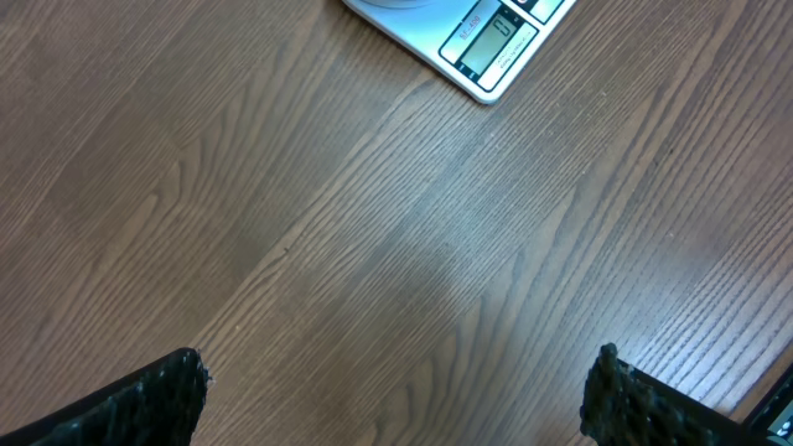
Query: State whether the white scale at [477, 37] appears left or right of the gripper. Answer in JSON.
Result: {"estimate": "right"}
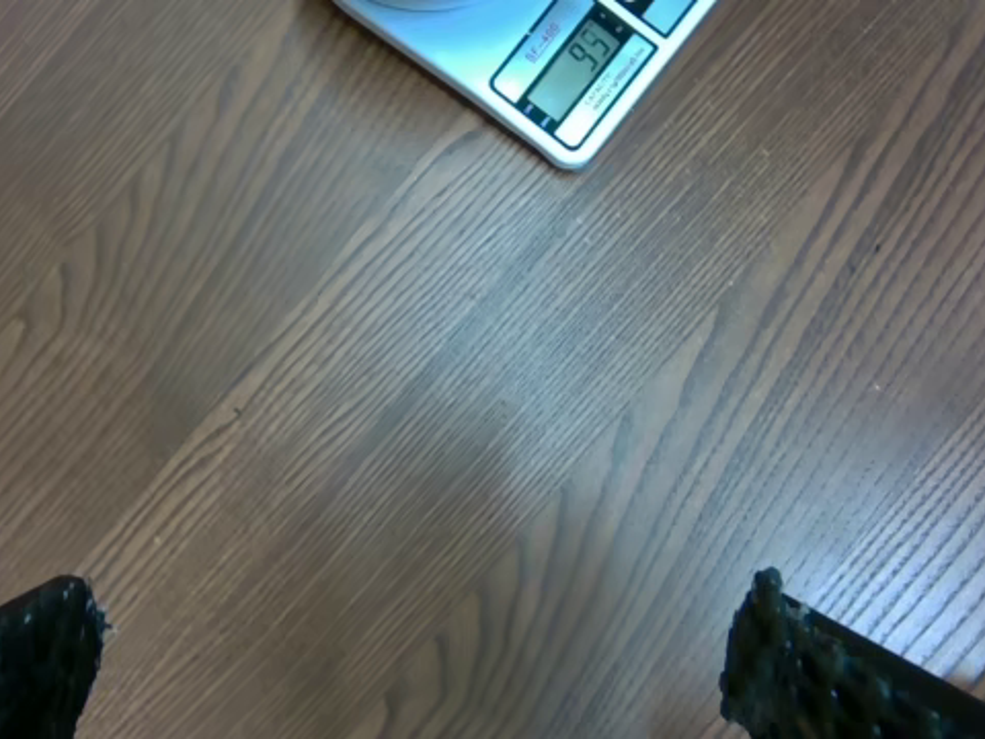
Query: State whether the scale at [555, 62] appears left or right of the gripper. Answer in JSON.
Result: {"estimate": "right"}
